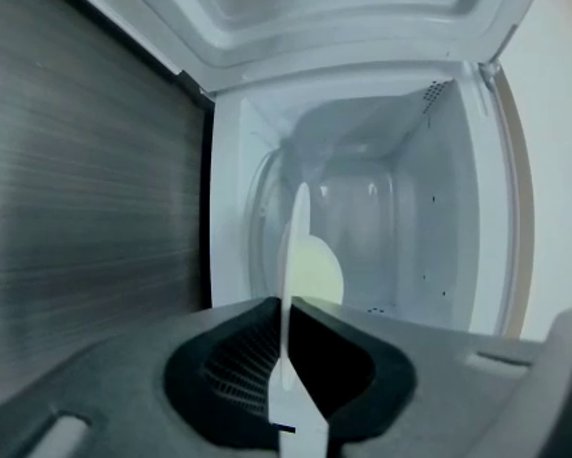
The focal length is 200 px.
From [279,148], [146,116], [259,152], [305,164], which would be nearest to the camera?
[146,116]

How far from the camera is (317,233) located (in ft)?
1.322

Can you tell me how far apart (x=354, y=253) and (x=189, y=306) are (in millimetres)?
314

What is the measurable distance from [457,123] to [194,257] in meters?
0.247

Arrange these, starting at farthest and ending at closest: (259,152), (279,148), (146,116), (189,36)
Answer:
(279,148) → (259,152) → (146,116) → (189,36)

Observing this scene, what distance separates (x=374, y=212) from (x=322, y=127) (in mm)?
206

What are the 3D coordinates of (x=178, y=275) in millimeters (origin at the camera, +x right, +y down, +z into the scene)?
(-89, 41, 157)

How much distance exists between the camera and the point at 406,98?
5.40 inches

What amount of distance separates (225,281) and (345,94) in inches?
7.47

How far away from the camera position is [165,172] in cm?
13.7

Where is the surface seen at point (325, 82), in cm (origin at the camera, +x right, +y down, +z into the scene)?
(3.1, -11.3, 12.9)

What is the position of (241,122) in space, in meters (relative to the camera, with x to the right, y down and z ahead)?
(-0.039, -0.091, 0.155)

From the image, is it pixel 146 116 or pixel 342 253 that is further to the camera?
pixel 342 253

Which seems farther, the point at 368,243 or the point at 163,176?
the point at 368,243

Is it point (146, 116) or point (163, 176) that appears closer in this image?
point (146, 116)

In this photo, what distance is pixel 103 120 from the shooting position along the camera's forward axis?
0.084 m

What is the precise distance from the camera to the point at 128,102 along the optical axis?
97 mm

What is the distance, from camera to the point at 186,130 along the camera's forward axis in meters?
0.152

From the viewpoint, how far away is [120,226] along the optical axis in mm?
107

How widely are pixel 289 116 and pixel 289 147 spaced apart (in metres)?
0.078

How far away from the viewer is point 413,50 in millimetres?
89

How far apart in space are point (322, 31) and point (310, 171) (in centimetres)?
29.7

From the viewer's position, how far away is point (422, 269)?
255 millimetres
